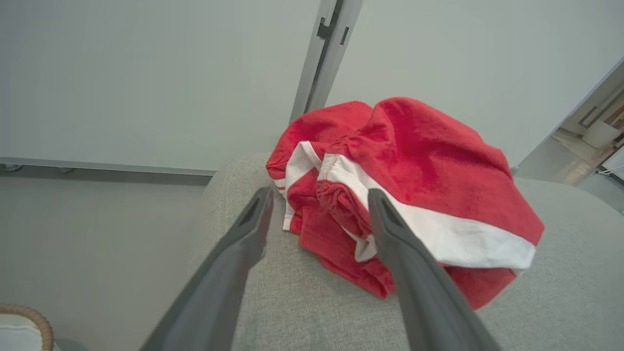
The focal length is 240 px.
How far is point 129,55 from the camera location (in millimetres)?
442

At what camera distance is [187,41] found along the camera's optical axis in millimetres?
452

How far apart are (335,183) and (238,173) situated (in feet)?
0.66

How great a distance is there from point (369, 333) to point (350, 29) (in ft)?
1.79

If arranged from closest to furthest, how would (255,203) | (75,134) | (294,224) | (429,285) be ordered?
(429,285)
(255,203)
(294,224)
(75,134)

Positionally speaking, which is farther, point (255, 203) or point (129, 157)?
point (129, 157)

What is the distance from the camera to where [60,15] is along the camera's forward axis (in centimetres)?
37.6

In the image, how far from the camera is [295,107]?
59.9cm

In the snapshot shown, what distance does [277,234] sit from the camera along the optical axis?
24.3 centimetres

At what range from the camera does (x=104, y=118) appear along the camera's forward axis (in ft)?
1.66

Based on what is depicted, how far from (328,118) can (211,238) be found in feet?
0.57

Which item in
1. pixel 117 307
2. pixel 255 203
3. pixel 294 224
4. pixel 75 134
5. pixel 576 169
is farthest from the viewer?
pixel 576 169

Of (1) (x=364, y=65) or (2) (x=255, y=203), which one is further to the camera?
(1) (x=364, y=65)

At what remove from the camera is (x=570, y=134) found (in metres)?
2.92

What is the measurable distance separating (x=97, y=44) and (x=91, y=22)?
0.04 metres

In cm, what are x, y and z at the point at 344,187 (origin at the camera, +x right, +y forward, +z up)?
(2.1, 15.3, -0.8)

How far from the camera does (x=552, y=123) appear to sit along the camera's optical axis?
0.86m

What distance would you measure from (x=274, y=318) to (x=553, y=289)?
1.033 feet

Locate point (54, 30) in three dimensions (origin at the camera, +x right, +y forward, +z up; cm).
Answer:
(-44.9, 38.6, 25.2)

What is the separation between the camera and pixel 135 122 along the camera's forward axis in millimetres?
527

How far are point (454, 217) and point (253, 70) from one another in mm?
495

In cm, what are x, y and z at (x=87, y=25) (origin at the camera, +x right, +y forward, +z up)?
(-39.3, 39.5, 26.3)

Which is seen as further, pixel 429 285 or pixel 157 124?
pixel 157 124
